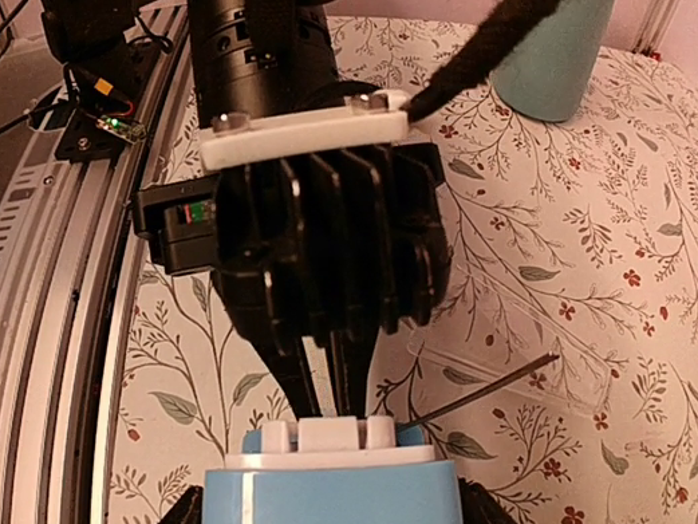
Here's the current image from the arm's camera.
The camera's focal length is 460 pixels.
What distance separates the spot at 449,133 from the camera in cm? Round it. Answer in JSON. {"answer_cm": 40}
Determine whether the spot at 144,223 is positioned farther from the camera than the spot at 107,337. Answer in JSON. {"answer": false}
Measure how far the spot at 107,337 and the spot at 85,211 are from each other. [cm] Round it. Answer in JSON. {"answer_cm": 12}
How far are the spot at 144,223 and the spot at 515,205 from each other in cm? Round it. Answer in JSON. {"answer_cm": 31}
